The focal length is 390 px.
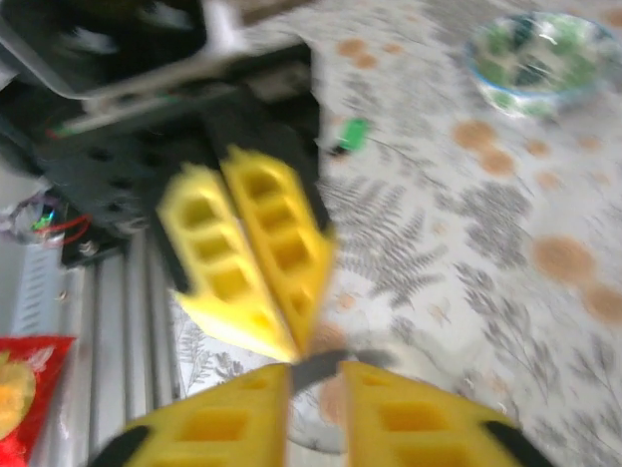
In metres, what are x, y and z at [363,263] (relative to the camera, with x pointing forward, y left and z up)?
(0.326, -0.044, -0.025)

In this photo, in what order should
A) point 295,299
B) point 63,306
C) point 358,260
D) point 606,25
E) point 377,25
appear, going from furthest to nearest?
point 377,25
point 606,25
point 63,306
point 358,260
point 295,299

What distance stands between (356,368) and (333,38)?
52.3cm

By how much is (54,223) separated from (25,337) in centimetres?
13.6

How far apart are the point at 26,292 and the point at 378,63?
1.506ft

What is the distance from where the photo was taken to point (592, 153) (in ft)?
1.11

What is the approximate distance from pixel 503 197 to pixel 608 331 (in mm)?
127

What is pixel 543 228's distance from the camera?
31.0 centimetres

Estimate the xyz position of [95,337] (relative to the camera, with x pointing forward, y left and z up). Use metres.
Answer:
(0.340, 0.190, -0.092)

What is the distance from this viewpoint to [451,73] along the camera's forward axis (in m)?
0.43

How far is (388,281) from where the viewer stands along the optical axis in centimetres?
31.3

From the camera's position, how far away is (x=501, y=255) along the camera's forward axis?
305mm

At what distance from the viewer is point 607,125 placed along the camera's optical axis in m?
0.35

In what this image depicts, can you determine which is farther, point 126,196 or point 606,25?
point 606,25

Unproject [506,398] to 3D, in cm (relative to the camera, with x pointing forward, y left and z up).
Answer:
(25.1, -12.8, -10.7)

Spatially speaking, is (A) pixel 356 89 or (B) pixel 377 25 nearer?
(A) pixel 356 89

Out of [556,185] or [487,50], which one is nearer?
[556,185]

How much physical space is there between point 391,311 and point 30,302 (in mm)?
343

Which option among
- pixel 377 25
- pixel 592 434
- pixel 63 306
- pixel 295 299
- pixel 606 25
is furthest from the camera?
pixel 377 25

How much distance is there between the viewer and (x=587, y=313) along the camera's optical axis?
0.27m

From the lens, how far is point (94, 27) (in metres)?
0.10

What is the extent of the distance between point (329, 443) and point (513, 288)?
0.568 feet

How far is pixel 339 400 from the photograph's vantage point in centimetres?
27.1
